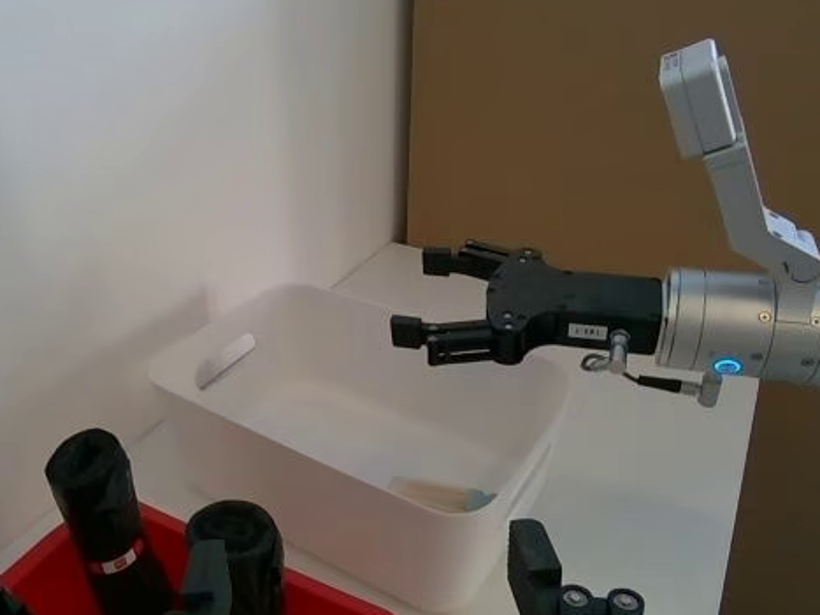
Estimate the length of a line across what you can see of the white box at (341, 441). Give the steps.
Physical span ≈ 22.0 cm
Edges: (308, 551), (382, 309)
Apparent span = √((382 - 308)² + (551 - 309)²) = 253 px
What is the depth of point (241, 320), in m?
0.64
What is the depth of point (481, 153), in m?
0.87
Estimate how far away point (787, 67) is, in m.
0.67
